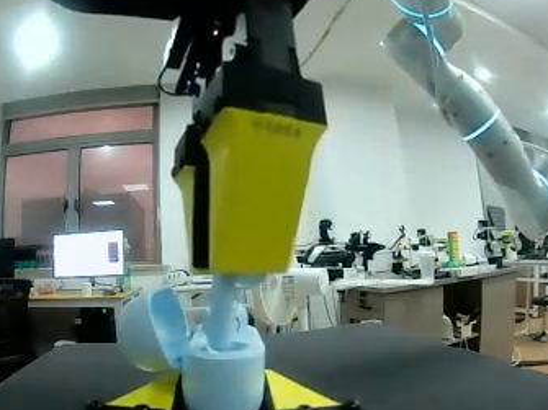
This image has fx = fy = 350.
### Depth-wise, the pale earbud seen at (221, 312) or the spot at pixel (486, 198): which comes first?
It's the pale earbud seen at (221, 312).

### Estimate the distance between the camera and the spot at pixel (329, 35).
Looks like 239cm.

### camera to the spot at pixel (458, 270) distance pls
I'd say 160cm.

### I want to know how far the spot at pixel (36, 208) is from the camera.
Depth: 258cm.

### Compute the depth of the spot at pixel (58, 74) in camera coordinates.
229cm from the camera.

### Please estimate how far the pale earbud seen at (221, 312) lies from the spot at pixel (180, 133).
They're about 294cm apart.

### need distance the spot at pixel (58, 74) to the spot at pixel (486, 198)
I get 436cm.

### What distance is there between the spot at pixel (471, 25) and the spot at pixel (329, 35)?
116cm or so.

